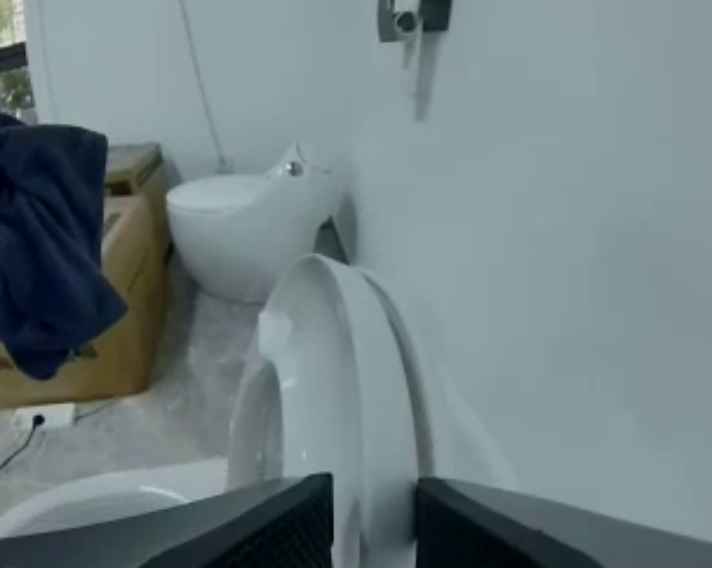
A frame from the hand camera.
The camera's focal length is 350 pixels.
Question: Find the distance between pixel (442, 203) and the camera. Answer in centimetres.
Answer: 66.9 cm

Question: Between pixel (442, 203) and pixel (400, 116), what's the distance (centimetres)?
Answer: 34.1 cm

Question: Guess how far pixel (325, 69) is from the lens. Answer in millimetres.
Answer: 1519 mm

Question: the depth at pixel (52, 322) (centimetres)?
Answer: 14.9 cm

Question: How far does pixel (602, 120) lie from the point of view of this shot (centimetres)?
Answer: 29.6 cm

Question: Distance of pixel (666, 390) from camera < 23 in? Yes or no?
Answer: yes

